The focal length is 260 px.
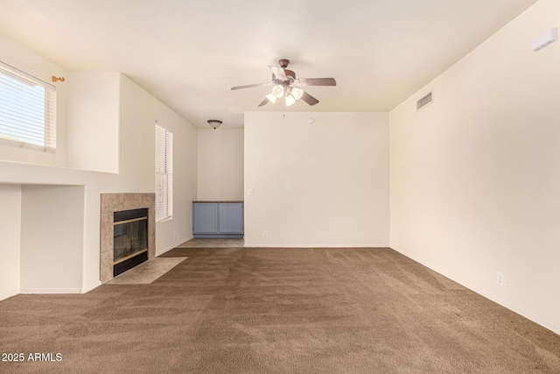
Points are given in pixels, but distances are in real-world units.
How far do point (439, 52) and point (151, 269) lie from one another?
4866 mm

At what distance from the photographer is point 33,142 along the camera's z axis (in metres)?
3.12

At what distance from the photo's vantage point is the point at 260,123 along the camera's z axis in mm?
5535

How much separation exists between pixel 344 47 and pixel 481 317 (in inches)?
122

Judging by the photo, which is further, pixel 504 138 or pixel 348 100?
pixel 348 100

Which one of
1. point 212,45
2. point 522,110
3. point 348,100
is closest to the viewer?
point 522,110

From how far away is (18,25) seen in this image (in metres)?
2.59

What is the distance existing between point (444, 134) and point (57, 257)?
5.17 metres

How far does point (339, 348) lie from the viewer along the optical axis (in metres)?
1.94

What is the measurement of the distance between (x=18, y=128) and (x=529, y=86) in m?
5.25

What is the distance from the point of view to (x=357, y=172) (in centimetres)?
554

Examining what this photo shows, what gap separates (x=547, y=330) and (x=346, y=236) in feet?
11.3

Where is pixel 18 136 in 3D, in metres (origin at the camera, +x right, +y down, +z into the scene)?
(-2.93, -0.57, 2.91)

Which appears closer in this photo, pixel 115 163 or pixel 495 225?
pixel 495 225

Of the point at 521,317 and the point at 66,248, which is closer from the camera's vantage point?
the point at 521,317

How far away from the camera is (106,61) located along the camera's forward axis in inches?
131

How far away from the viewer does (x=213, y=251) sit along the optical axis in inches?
203

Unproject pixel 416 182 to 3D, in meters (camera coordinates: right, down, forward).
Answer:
(2.33, -0.07, 4.42)

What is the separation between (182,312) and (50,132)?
2.92 m

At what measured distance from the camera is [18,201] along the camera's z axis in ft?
9.82

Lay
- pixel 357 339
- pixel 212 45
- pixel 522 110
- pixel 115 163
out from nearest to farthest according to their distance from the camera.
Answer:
pixel 357 339
pixel 522 110
pixel 212 45
pixel 115 163

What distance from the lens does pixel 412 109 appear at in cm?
455

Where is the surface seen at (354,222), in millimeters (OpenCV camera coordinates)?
(1587, 761, 5520)
